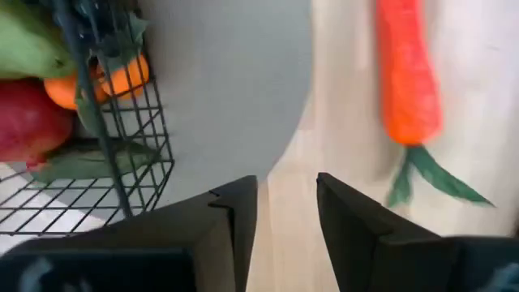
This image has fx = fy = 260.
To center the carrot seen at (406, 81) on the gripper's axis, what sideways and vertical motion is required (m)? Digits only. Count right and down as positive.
+0.086, -0.036
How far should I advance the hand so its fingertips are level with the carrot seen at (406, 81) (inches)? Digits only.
3.0
